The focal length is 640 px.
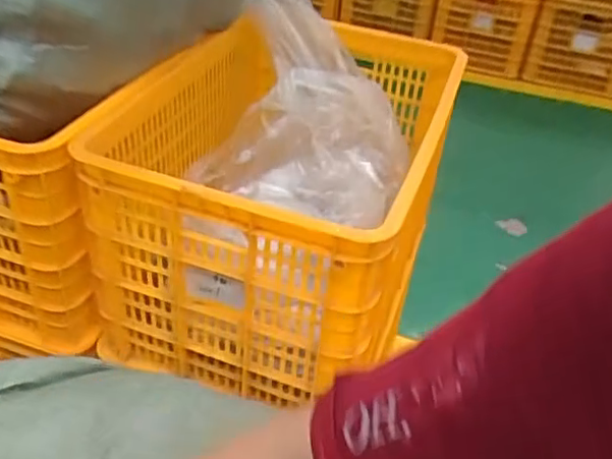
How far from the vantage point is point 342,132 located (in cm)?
102.8

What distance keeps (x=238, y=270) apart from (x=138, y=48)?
19.36 inches

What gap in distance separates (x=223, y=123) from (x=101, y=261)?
46.0cm

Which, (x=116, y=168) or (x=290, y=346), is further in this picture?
(x=290, y=346)

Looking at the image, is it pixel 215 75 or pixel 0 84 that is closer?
pixel 0 84

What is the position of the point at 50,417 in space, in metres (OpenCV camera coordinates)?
(-0.186, 0.137, 0.469)

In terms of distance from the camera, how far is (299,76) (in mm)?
1109

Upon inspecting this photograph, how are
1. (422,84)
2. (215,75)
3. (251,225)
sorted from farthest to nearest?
(422,84), (215,75), (251,225)

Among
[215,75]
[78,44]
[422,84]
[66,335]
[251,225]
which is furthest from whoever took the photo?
[422,84]

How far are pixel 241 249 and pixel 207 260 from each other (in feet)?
0.192

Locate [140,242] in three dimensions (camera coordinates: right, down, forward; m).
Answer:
(-0.215, 0.017, 0.832)

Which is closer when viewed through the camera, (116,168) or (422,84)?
(116,168)

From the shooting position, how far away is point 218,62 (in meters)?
1.136

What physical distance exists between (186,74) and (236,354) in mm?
470

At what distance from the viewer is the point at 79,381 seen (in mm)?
502

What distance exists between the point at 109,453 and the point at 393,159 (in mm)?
749

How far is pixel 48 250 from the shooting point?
883 millimetres

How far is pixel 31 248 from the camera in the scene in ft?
2.923

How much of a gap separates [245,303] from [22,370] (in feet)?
1.097

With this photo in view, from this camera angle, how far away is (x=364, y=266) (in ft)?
2.412

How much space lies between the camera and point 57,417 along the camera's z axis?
1.539 feet

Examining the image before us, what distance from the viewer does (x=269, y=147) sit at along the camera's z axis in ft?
3.141

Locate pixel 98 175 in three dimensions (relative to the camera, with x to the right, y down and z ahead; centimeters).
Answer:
(-25.6, -6.7, 78.7)
